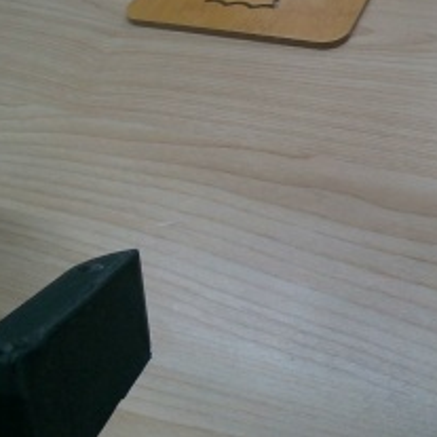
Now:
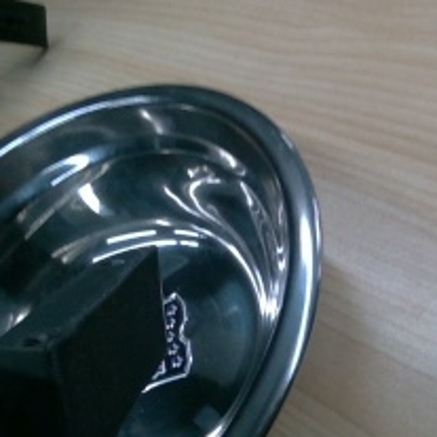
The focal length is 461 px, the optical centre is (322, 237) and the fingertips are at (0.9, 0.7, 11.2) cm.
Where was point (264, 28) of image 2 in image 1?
out of view
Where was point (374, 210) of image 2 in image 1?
[48, 265]
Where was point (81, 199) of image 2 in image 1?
out of view
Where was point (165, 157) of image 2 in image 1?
out of view
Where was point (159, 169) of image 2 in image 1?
out of view
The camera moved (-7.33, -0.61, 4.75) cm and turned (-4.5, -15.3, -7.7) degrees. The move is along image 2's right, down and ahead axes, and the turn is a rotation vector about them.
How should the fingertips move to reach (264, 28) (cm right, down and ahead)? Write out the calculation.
Same point in image 1: out of view, so can't triangulate
Depth ≈ 22.3 cm
Right of the camera = (x − centre x) × depth / focal length = (264 − 322) × 22.3 / 461 = -2.8 cm
Down from the camera = (y − centre y) × depth / focal length = (28 − 237) × 22.3 / 461 = -10.1 cm
From the fingertips = (right, down, depth) − fingertips = (-2.8, -10.1, 22.3) − (0.9, 0.7, 11.2) = (-3.7, -10.8, 11.1) cm
Would closing now pinch that exact spot? no
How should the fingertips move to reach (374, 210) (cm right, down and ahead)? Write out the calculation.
Same point in image 1: (48, 265)
Lens distortion: small
With the camera's turn undone = (48, 265) rotated by (4.5, 15.3, 7.7) degrees = (196, 202)
Parallax in x = 196 − 374 = -178 px
Pixels from centre = 196 − 322 = -126 px
Depth = (focal length × move right − pixels from centre × move ahead) / parallax = (461 × (-7.33) − (-126) × 4.75) / (-178) = (-3379.13 − (-598.5)) / (-178) = -2780.63 / (-178) = 15.6 cm
Right of the camera = (x − centre x) × depth / focal length = (374 − 322) × 15.6 / 461 = 1.8 cm
Down from the camera = (y − centre y) × depth / focal length = (210 − 237) × 15.6 / 461 = -0.9 cm
From the fingertips = (right, down, depth) − fingertips = (1.8, -0.9, 15.6) − (0.9, 0.7, 11.2) = (0.9, -1.6, 4.4) cm
Would closing now pinch that exact spot? no
